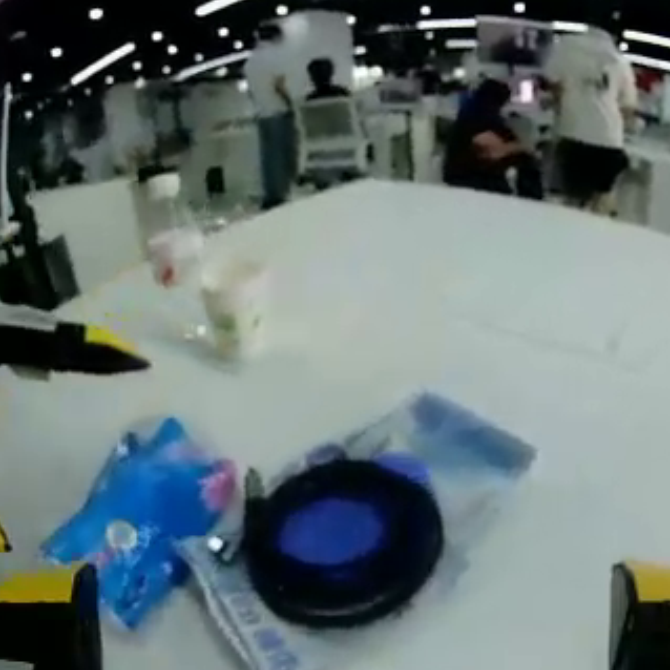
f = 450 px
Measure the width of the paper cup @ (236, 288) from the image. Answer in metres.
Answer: 0.054 metres.
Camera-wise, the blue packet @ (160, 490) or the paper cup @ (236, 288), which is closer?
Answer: The blue packet.
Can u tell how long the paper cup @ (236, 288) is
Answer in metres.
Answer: 0.098 metres.
